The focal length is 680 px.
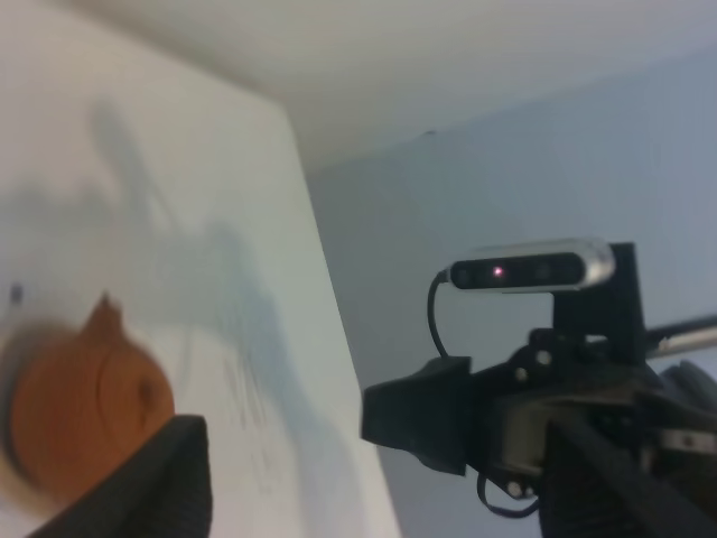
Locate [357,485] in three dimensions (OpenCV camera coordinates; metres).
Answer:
(-0.007, 0.209, 0.671)

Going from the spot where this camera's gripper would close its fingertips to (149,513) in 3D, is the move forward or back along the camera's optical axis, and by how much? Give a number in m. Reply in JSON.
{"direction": "back", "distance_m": 0.035}

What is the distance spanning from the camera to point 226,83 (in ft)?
1.905

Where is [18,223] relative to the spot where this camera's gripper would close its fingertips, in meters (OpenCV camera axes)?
(-0.171, -0.054, 0.208)

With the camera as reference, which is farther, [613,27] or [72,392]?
[613,27]

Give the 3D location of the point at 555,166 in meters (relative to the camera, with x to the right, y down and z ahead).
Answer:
(0.237, -0.133, 0.850)

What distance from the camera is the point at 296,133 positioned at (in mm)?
803

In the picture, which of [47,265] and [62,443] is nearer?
[62,443]

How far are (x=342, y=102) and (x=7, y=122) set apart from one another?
1.519ft

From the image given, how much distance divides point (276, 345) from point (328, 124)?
13.18 inches

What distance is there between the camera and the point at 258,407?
520 mm

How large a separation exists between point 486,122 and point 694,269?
30.6cm

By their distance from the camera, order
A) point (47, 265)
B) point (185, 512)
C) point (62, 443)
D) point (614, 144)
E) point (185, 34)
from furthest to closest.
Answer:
1. point (614, 144)
2. point (185, 34)
3. point (47, 265)
4. point (62, 443)
5. point (185, 512)

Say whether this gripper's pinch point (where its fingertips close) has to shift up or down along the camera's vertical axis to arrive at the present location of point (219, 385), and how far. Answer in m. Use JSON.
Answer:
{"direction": "down", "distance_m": 0.048}

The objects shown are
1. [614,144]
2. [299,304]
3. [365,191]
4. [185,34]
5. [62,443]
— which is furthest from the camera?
[365,191]

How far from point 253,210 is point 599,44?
42.5 cm

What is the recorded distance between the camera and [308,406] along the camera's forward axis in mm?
604

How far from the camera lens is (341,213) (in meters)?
0.948

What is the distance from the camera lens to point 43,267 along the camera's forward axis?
0.342m

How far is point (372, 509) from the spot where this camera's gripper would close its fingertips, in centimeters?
61.0

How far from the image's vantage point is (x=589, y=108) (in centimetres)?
83.6

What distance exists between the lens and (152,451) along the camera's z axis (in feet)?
0.341

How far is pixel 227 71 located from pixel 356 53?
0.124m

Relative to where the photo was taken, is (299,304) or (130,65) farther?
(299,304)

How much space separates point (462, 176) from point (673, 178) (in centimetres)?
25.1

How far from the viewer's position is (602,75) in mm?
813

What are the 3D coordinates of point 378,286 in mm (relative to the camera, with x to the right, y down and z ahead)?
(18, 18, 929)
